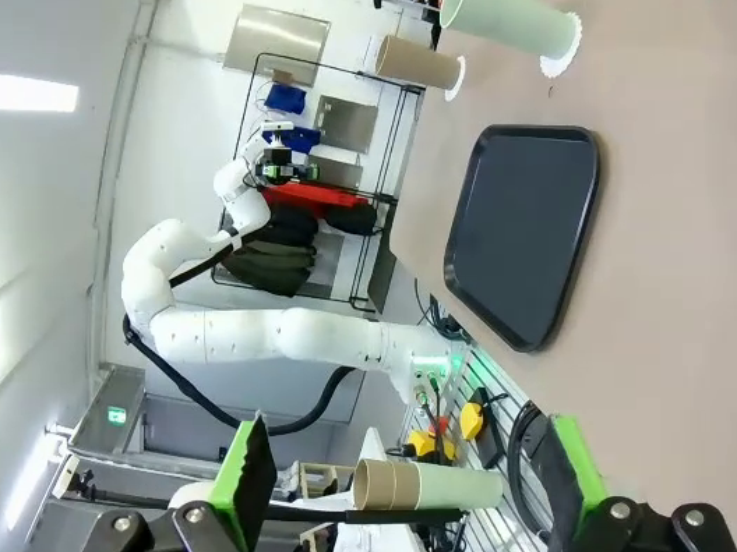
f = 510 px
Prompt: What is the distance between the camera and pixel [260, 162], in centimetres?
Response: 112.4

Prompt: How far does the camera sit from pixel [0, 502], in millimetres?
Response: 2497

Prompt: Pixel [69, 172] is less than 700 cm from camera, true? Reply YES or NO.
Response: YES

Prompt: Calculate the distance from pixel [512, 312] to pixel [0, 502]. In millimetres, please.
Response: 3582

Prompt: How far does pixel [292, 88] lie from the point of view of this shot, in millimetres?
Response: 4025

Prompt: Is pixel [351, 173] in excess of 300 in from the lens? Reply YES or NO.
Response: NO

